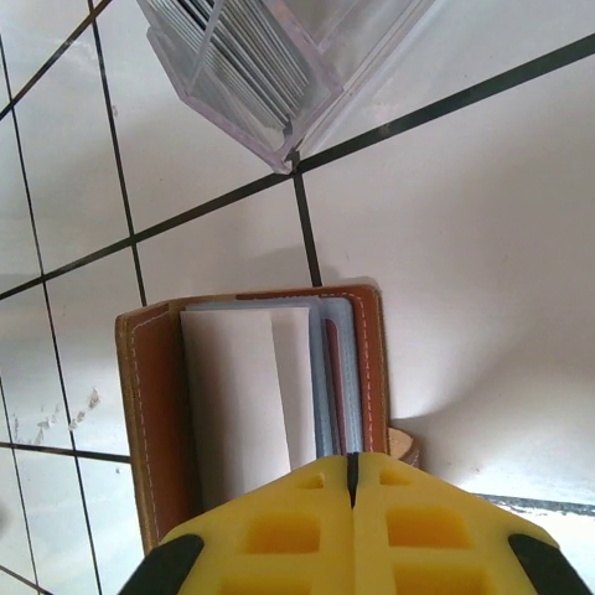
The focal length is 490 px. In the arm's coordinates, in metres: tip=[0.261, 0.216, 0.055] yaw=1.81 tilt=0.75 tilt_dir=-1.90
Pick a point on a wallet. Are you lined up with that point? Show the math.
Wallet: pixel (167, 474)
Where the gripper would land if lowered straight down: (458, 421)
Offset right in the image ~ -0.087 m
Offset up in the image ~ -0.026 m
Image right, in the arm's axes = (cos(yaw), sin(yaw)) = (cos(1.81), sin(1.81)) = (-0.237, 0.972)
Image up, in the arm's axes = (-sin(yaw), cos(yaw)) = (-0.972, -0.237)
Move = offset right * image right + offset up * image up = -0.087 * (-0.237, 0.972) + (-0.026) * (-0.972, -0.237) = (0.046, -0.078) m
Goal = tip + move = (0.261, 0.216) + (0.046, -0.078) = (0.307, 0.138) m
Length of the move = sqrt(0.046**2 + (-0.078)**2) = 0.091 m
Lined up (within 0.02 m)? 0.091 >= 0.02, so no
